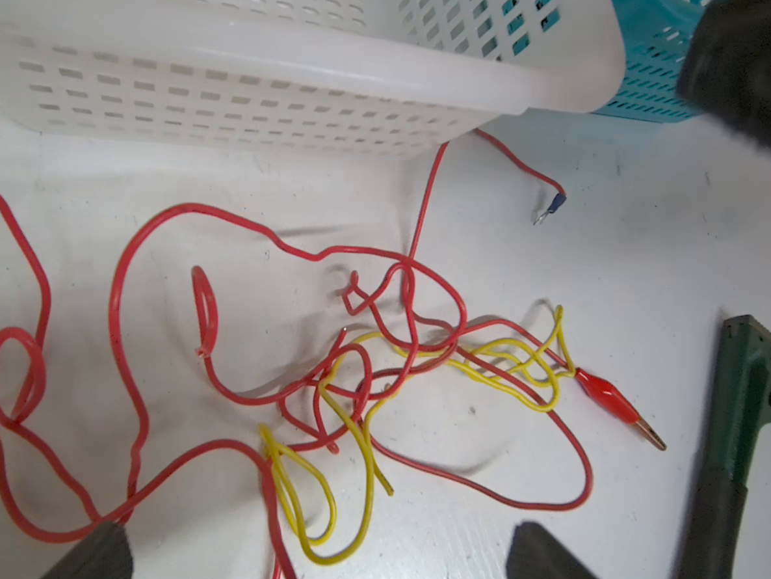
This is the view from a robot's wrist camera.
The off-center distance of the alligator clip from the gripper centerline is 17.1 cm right.
Relative to the jaws, the side-to-side position of the green pipe wrench is 26.5 cm right.
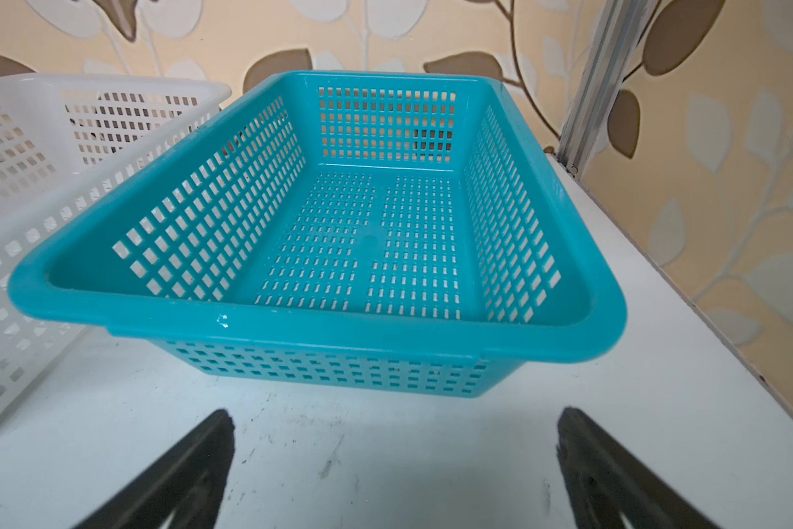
The off-center distance of the teal basket seen at (322, 325) from the gripper centerline is 2.6 cm left.
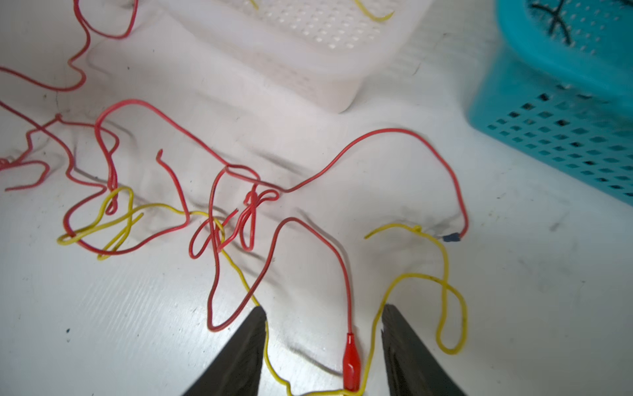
The off-center distance of the red alligator clip seen at (351, 360) from the gripper centerline is 2.1 cm right.
